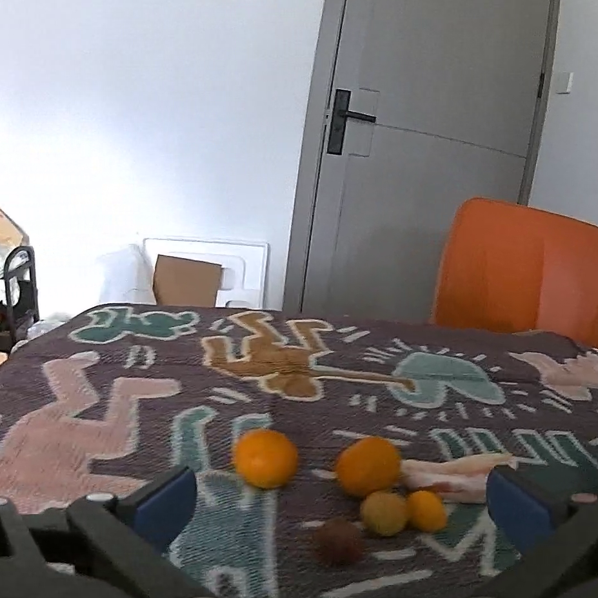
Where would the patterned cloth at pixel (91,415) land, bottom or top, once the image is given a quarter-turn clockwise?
top
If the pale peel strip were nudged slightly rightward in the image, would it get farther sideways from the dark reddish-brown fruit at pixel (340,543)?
yes
